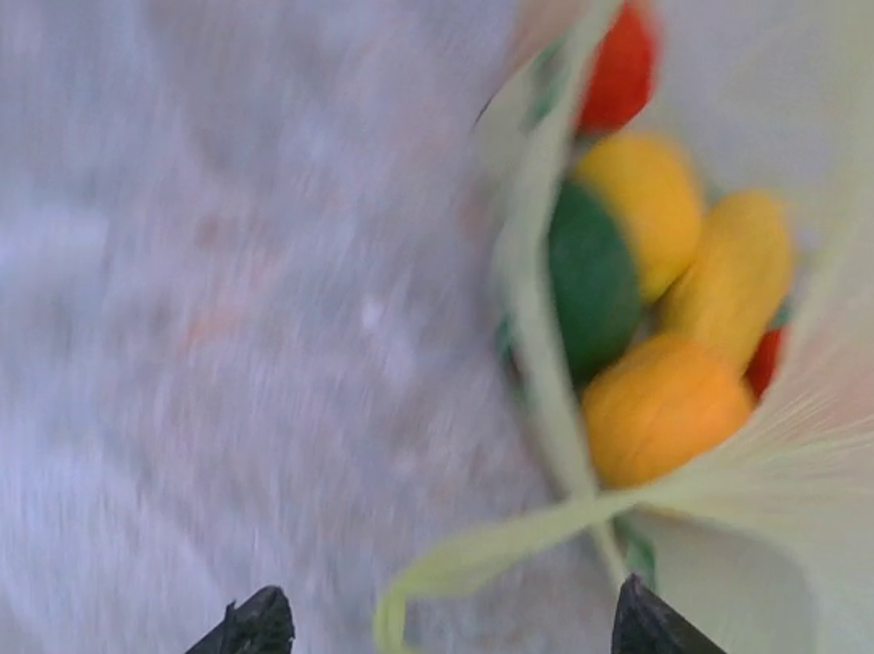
<question>If the yellow fruit at x=643, y=176 gets towed away from the middle of the image, which side goes last, right or left?</question>
<answer>Left.</answer>
<question>If this photo were flipped upside down, would the dark green fruit at x=592, y=270 appear below the red fruit at x=621, y=84?</question>
<answer>No.</answer>
<question>Taking the top-left corner as the origin, which would have the maximum y pixel coordinate, the red fruit at x=621, y=84 or the dark green fruit at x=592, y=270?</question>
<answer>The dark green fruit.</answer>
